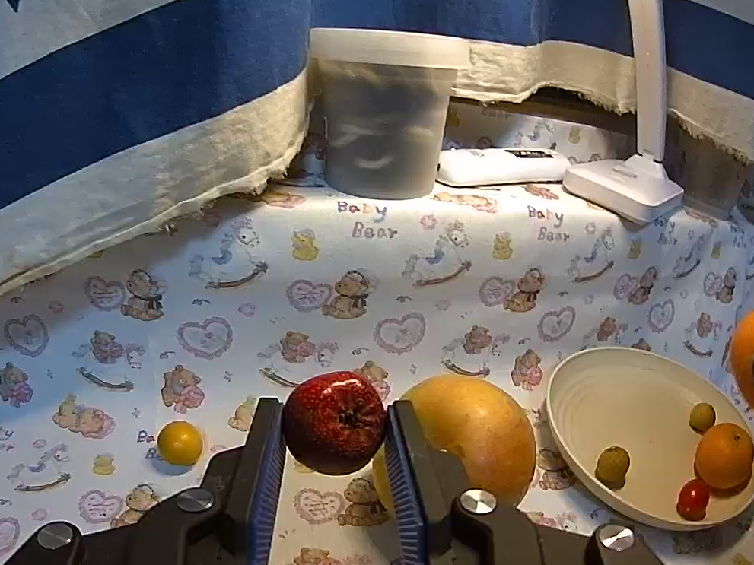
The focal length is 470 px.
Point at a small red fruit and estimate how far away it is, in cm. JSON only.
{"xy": [333, 417], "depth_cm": 10.8}
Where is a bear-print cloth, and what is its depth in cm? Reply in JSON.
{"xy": [8, 417], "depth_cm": 28.1}
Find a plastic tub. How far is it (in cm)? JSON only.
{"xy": [384, 98], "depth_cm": 25.9}
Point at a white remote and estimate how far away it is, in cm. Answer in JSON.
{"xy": [460, 166], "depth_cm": 32.3}
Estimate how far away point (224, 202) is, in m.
0.272
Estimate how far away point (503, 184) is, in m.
0.341
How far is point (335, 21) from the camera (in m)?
0.289
